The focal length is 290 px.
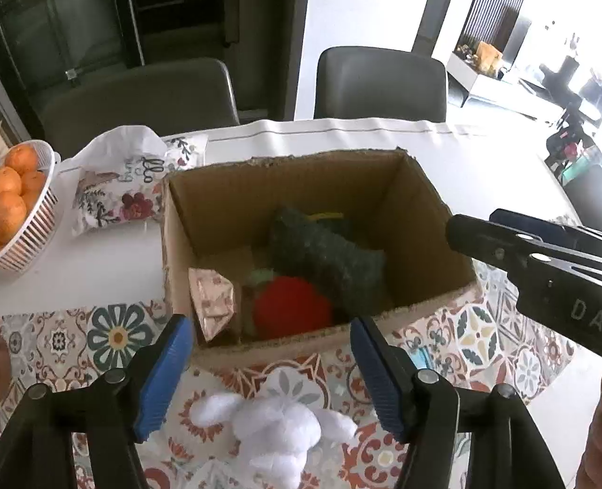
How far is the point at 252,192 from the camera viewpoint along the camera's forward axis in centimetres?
26.1

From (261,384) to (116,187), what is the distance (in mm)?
297

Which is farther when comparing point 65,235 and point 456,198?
point 456,198

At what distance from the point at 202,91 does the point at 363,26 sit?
1077 millimetres

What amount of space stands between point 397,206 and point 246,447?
27.9 centimetres

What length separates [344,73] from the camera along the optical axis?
19.87 inches

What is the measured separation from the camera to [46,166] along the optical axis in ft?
1.065

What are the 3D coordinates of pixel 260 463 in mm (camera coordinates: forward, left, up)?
(172, 26, -165)

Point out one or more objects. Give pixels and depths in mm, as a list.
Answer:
- pink patterned pouch (213,304): 244 mm
- red plush (291,309): 266 mm
- open cardboard box (416,188): 267 mm
- white plush toy (282,427): 199 mm

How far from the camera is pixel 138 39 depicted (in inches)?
34.87

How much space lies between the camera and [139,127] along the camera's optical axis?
0.288 m

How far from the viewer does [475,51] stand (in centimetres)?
182.0

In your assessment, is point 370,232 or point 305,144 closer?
point 370,232

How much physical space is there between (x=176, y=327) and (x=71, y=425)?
57 mm

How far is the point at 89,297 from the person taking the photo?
294mm

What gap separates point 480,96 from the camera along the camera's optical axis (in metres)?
1.956

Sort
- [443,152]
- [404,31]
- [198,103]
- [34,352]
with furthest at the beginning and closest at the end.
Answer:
[404,31]
[443,152]
[198,103]
[34,352]

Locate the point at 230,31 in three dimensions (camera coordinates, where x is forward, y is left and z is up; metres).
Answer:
(1.122, 0.317, 1.054)
